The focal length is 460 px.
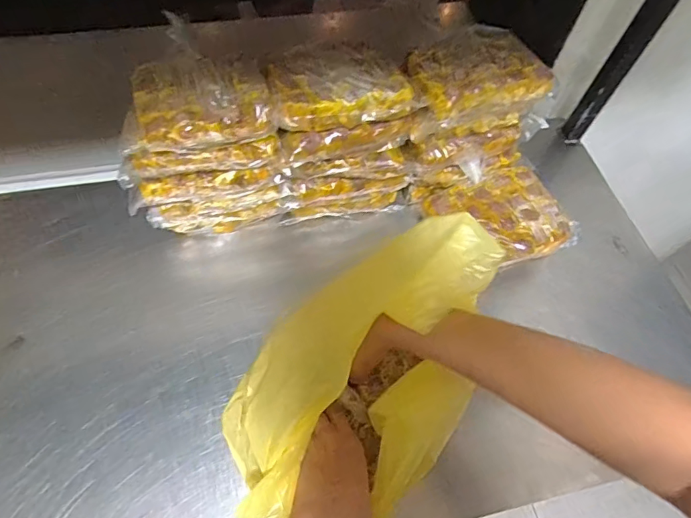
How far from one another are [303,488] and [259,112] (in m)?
0.345

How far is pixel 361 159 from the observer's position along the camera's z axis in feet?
1.716

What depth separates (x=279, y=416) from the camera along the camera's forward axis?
342 millimetres

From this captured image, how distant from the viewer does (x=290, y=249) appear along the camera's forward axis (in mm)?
646

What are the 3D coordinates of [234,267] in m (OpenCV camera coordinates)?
(-0.149, 0.011, 0.612)

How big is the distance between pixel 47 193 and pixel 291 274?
0.338m

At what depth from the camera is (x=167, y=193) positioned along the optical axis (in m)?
0.498

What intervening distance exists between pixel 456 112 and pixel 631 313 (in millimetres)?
318

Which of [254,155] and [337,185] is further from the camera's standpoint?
[337,185]

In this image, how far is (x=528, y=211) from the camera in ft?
1.792

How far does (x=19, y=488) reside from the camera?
0.424 m

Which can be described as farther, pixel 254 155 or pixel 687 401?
pixel 254 155

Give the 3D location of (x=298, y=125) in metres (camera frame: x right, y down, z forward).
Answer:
(-0.049, -0.138, 0.470)

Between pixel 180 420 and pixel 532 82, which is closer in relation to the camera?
pixel 180 420

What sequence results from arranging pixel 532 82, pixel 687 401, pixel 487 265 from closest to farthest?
1. pixel 687 401
2. pixel 487 265
3. pixel 532 82

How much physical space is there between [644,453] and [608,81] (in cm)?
53.9

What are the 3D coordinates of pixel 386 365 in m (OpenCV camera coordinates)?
(0.042, 0.108, 0.468)

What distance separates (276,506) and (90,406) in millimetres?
254

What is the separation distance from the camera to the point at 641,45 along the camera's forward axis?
582mm

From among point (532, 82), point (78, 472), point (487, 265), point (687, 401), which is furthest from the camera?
point (532, 82)

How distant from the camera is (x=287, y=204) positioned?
54.6 cm

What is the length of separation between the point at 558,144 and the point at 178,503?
702 mm

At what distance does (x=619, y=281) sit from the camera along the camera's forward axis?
0.568 metres
